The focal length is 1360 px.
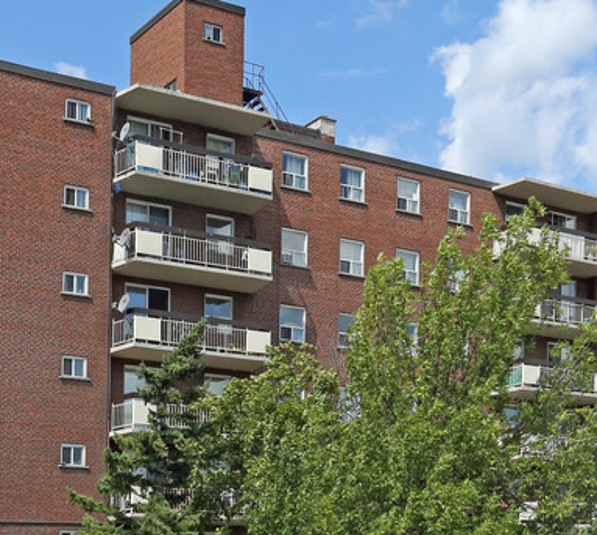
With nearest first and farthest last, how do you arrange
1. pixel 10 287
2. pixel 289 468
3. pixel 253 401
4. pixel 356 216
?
pixel 289 468 → pixel 253 401 → pixel 10 287 → pixel 356 216

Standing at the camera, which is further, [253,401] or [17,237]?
[17,237]

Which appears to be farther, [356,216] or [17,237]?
[356,216]

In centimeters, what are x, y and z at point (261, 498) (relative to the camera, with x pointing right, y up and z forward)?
(-79, -489, 2875)

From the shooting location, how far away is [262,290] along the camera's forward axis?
46767 mm

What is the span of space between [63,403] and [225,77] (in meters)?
14.0

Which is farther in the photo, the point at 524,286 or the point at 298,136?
the point at 298,136

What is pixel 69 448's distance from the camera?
134 feet

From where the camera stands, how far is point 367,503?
82.6ft

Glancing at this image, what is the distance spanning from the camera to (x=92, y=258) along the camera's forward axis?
4253 cm

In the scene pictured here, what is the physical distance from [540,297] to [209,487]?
1163cm

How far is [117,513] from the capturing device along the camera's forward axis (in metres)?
35.4

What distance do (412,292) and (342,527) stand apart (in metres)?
5.62

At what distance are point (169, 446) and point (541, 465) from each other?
39.4 feet

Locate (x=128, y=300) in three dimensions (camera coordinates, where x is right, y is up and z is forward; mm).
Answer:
(-5382, -1031, 42947)

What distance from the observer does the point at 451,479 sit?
25.4 meters

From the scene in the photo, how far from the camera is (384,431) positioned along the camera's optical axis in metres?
26.0

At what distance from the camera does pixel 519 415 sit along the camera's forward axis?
27882 mm

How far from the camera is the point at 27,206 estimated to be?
41.3 meters

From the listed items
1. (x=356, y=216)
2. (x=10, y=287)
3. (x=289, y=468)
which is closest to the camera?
(x=289, y=468)

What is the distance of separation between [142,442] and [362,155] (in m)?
18.6

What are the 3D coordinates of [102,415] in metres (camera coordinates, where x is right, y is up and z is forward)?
(-6.08, -4.59, 41.81)

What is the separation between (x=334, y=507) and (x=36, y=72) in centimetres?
2201
